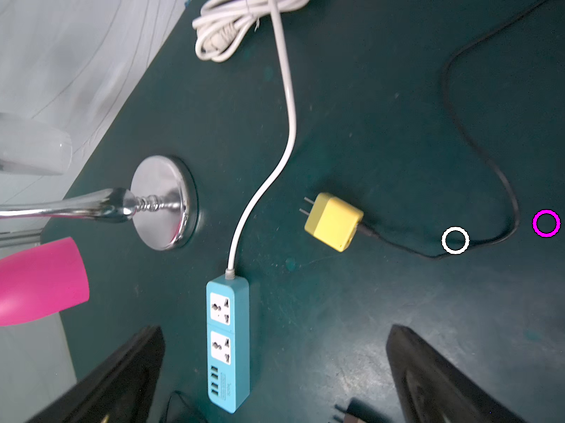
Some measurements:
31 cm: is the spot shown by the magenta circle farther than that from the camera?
no

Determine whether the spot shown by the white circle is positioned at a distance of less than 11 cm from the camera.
no

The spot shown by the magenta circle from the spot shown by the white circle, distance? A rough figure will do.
around 6 cm

